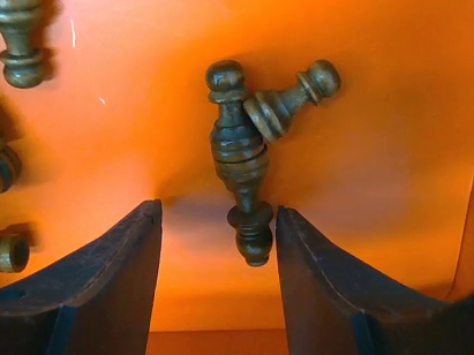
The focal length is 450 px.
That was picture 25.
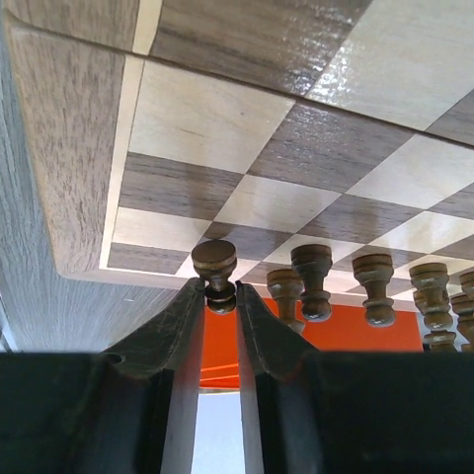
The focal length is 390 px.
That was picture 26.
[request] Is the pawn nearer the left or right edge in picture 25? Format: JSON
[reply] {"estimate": "left"}
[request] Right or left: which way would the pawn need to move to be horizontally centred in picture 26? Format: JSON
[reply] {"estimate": "left"}
